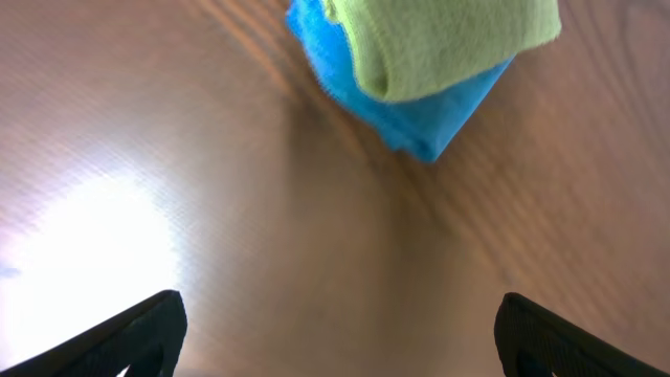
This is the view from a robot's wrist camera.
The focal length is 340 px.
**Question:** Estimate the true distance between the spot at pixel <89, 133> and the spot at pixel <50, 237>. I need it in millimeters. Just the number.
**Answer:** 67

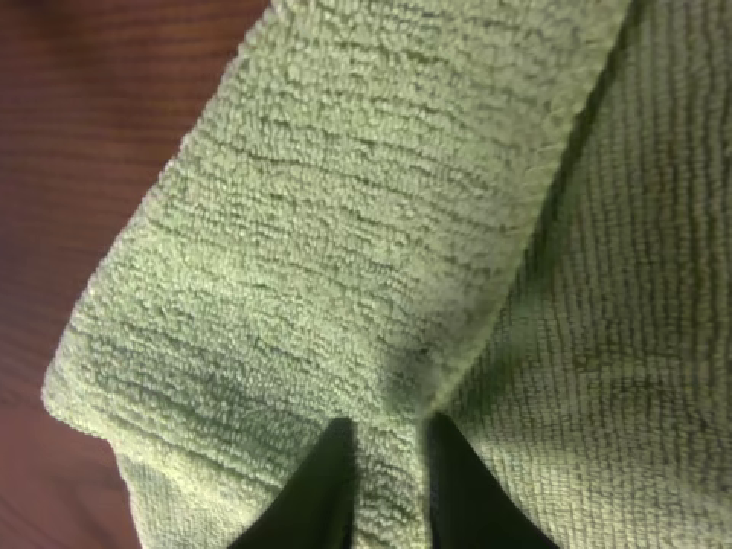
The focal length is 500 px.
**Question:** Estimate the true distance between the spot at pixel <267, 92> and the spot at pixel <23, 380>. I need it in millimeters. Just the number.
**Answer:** 168

